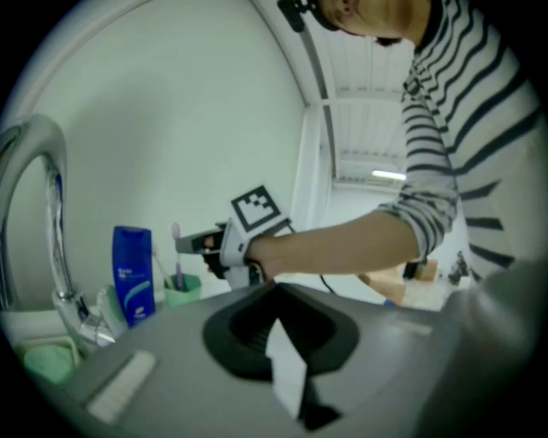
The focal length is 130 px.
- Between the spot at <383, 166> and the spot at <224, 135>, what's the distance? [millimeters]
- Approx. 3338 mm.
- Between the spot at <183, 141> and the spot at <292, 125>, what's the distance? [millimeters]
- Approx. 1069 mm.
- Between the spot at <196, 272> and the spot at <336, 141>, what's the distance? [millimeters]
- Approx. 2709 mm.
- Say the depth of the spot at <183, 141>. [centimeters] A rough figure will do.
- Approx. 32 cm.
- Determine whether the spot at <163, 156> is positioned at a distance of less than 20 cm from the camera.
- No.
